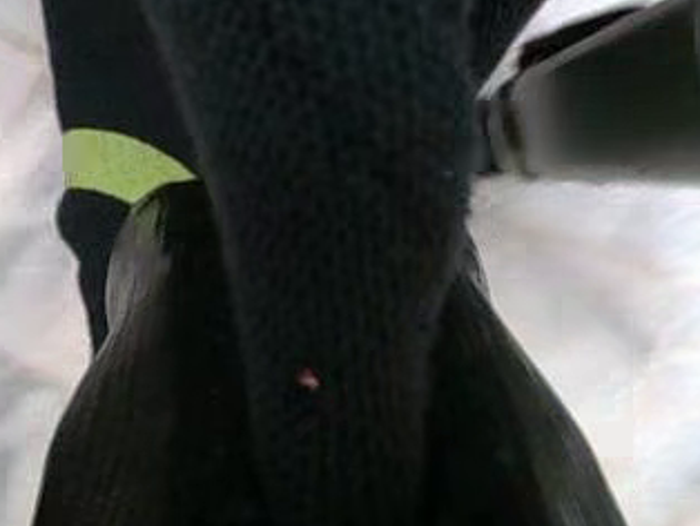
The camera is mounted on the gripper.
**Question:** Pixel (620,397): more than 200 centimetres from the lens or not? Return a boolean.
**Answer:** False

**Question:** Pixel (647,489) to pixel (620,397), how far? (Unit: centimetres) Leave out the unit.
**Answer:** 7.5

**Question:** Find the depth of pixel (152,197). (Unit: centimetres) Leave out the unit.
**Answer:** 8.1

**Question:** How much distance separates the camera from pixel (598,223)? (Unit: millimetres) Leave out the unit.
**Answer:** 786

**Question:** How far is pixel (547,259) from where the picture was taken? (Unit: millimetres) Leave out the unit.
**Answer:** 789

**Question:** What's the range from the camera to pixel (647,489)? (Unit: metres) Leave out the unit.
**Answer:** 0.793

